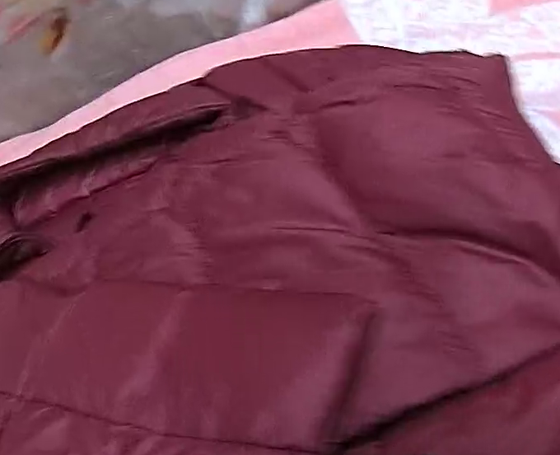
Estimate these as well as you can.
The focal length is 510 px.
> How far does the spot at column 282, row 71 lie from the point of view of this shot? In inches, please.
11.9 inches
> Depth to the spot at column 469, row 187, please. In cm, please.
15.7 centimeters
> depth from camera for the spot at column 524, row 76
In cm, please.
25.0 centimeters
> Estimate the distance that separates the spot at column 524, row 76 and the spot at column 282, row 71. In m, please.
0.139 meters
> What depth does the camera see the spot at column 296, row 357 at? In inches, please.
5.2 inches
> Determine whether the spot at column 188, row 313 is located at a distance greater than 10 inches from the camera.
No
